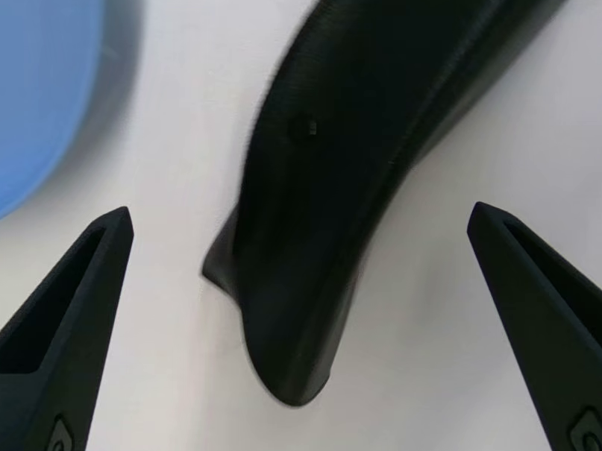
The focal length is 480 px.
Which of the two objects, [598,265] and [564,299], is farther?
[598,265]

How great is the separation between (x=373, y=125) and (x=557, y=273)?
6.0 centimetres

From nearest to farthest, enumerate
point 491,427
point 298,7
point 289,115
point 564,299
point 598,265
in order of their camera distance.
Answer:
point 564,299
point 289,115
point 298,7
point 598,265
point 491,427

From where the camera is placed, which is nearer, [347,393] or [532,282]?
[532,282]

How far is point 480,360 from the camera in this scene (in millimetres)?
217

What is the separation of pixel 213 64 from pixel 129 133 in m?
0.046

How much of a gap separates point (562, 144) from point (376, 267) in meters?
0.084

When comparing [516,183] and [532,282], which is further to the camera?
[516,183]

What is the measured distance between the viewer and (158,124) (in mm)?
196

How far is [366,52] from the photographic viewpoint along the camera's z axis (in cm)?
13.4

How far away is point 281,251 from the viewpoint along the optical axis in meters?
0.165

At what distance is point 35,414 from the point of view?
0.212 feet

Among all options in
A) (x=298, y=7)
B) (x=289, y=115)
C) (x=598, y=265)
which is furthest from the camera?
(x=598, y=265)

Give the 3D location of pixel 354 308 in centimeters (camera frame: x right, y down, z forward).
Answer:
(2.3, 3.7, 21.4)

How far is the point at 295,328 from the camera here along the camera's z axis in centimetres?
16.8

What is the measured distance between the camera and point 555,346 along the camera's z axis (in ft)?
0.299

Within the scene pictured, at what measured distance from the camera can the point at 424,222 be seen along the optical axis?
0.199 meters

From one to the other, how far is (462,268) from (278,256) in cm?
8.4

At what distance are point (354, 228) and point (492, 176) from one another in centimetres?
7.9

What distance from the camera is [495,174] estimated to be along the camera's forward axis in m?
0.191

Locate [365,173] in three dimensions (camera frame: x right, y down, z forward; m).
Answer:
(0.018, -0.014, 0.137)

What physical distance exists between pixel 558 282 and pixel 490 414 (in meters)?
0.153

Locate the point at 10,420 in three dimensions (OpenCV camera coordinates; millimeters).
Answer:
(-40, 27, 63)
